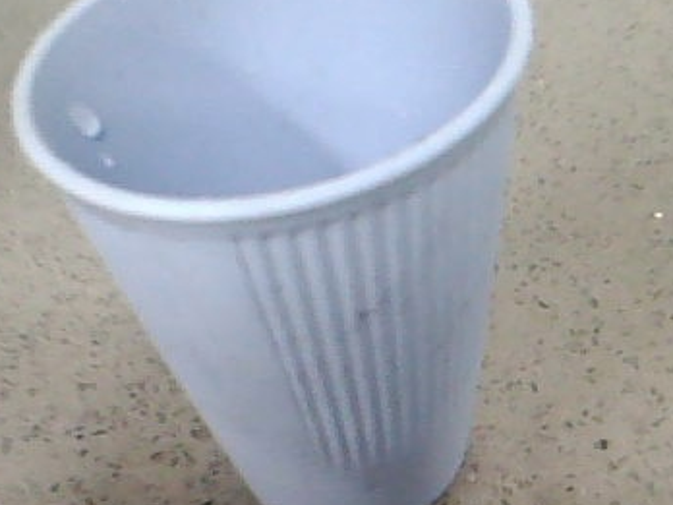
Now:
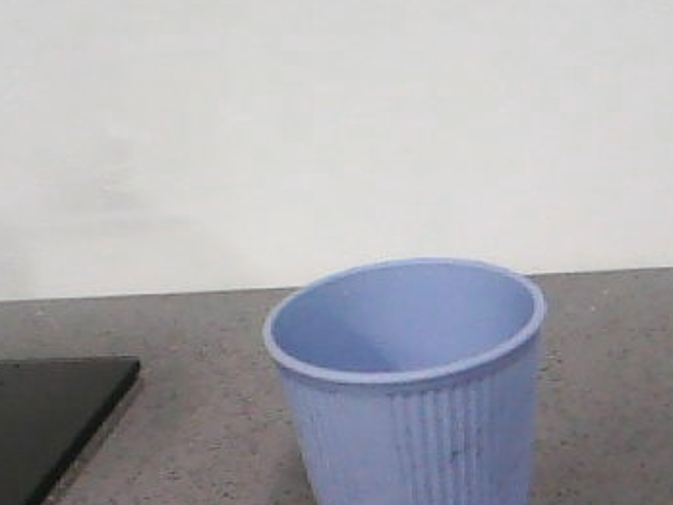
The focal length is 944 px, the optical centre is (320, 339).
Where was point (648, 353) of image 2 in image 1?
[664, 30]
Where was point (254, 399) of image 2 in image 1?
hidden
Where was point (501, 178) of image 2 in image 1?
out of view
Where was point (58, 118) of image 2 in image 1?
out of view
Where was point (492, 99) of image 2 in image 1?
out of view
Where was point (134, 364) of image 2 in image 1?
out of view
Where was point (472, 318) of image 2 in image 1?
[404, 33]
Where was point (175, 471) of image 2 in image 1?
[9, 236]
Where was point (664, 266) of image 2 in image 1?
out of view
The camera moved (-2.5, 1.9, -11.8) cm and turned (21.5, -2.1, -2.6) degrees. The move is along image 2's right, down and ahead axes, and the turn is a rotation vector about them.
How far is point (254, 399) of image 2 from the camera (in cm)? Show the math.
In image 1: hidden, so can't triangulate
Depth ~ 46.7 cm
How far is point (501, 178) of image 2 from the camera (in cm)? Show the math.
In image 1: out of view, so can't triangulate
Depth ~ 54.9 cm
